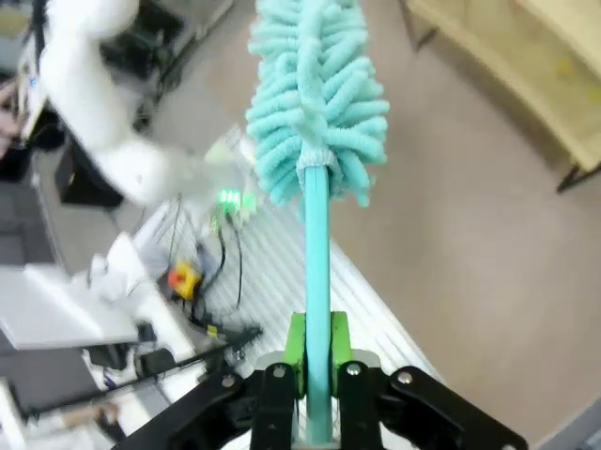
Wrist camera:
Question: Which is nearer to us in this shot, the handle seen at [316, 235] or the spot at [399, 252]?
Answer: The handle seen at [316, 235], I think.

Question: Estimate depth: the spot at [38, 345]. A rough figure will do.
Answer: Depth: 55cm.

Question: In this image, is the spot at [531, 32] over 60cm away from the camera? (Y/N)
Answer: N

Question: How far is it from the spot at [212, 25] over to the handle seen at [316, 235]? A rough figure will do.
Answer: Around 239cm.

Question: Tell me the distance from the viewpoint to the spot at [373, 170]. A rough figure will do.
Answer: 64cm, roughly.

